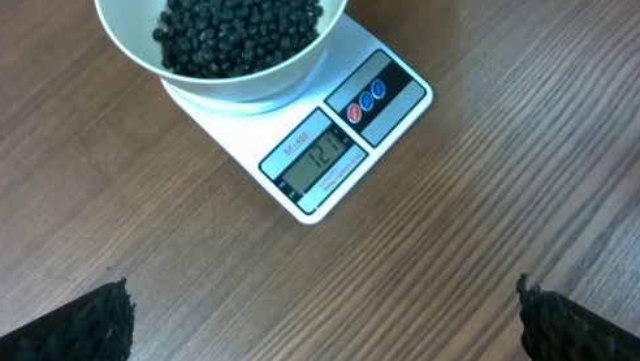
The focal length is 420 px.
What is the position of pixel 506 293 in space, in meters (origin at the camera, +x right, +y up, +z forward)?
(0.140, -0.085, 0.315)

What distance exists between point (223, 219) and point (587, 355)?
0.286m

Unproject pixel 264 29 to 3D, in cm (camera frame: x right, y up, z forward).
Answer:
(-4.0, 11.1, 30.6)

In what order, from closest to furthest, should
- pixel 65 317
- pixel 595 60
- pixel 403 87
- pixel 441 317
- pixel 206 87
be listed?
pixel 65 317 < pixel 206 87 < pixel 441 317 < pixel 403 87 < pixel 595 60

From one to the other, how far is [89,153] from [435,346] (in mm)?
309

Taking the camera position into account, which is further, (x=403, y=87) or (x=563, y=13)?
(x=563, y=13)

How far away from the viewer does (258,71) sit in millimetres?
305

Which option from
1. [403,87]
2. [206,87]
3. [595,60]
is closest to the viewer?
[206,87]

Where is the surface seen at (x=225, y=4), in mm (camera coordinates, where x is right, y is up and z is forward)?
(-71, 133, 315)

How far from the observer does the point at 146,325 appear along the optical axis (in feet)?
1.034

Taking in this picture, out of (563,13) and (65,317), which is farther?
(563,13)

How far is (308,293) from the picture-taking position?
31.8 centimetres

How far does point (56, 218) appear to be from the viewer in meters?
0.337

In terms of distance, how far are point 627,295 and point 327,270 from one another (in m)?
0.229

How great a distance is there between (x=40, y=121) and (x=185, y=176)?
0.441ft

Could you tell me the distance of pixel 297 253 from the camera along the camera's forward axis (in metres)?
0.325

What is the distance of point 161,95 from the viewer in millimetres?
361

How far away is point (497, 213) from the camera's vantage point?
33.0 cm

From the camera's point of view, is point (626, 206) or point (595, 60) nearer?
point (626, 206)

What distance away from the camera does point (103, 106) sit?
360mm

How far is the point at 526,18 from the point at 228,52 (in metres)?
0.272

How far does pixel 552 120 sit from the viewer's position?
34.8 cm

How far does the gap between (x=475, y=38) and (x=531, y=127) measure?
9.4cm
